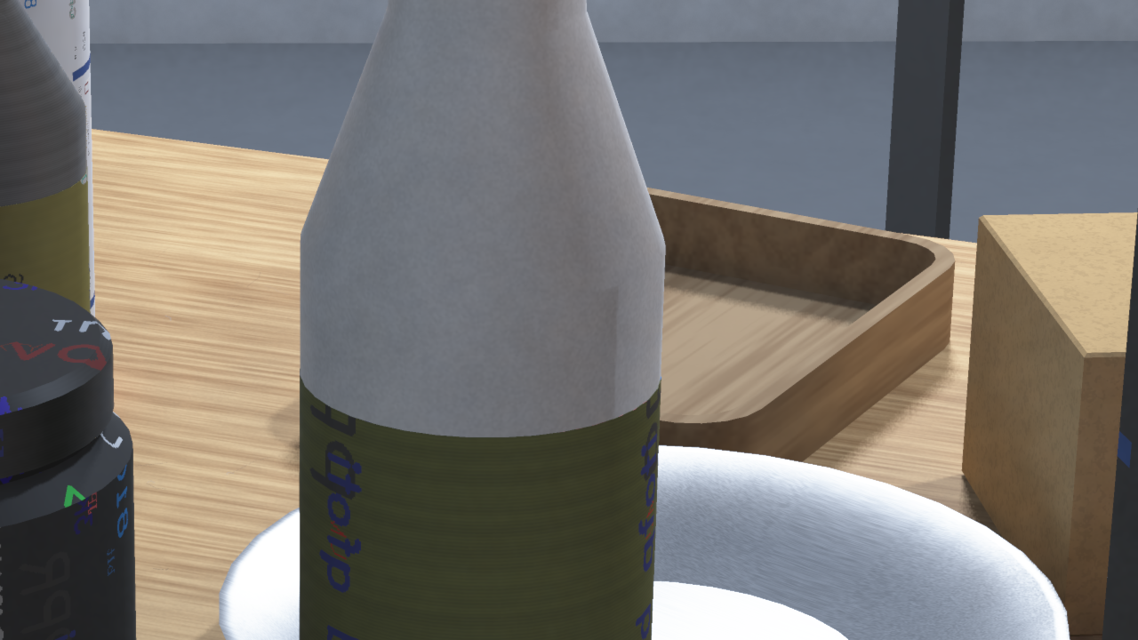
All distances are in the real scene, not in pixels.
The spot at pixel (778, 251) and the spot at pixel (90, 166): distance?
20.5 centimetres

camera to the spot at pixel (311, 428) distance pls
59.5 centimetres

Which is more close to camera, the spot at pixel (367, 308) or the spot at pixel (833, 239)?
The spot at pixel (367, 308)

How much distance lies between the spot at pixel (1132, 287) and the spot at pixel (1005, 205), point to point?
306.4 centimetres

